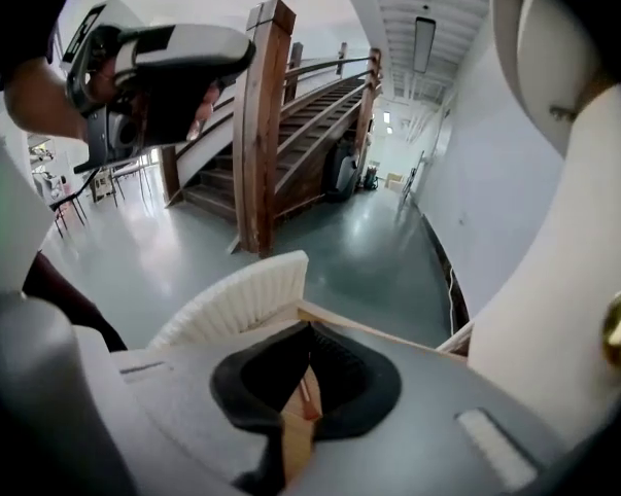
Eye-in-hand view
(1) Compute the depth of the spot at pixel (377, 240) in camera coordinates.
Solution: ~142.3 cm.
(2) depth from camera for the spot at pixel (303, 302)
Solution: ~22.3 cm.
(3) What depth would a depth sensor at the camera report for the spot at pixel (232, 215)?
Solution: ~120.0 cm.
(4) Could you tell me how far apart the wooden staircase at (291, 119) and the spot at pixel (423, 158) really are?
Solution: ~309.3 cm.
